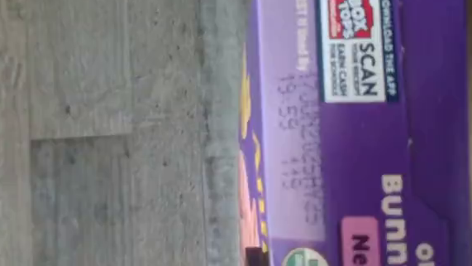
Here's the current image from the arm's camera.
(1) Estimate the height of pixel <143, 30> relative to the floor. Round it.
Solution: 0 centimeters
